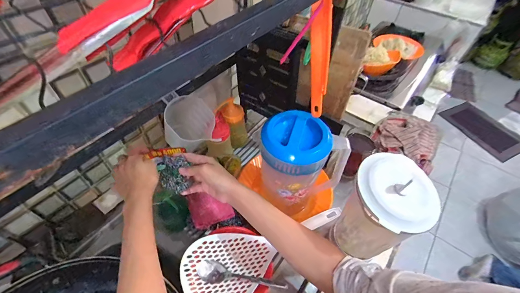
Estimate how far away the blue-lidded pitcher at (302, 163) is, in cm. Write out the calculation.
Edge pixels: (292, 110), (293, 216)
True span across the line of sight ~ 20.8 cm
Span in pixels = sqrt((293 - 292)**2 + (216 - 110)**2) = 106 px
Focal length ~ 250 px
Depth = focal length * true span / span in pixels = 250 * 20.8 / 106 = 49.1 cm
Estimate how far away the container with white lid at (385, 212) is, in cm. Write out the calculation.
Edge pixels: (405, 156), (358, 258)
True span across the line of sight ~ 18.6 cm
Span in pixels = sqrt((405 - 358)**2 + (258 - 156)**2) = 112 px
Depth = focal length * true span / span in pixels = 250 * 18.6 / 112 = 41.5 cm
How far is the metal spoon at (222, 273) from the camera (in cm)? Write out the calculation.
Edge pixels: (201, 279), (286, 285)
True span across the line of sight ~ 15.2 cm
Span in pixels = sqrt((286 - 201)**2 + (285 - 279)**2) = 85 px
Depth = focal length * true span / span in pixels = 250 * 15.2 / 85 = 44.7 cm
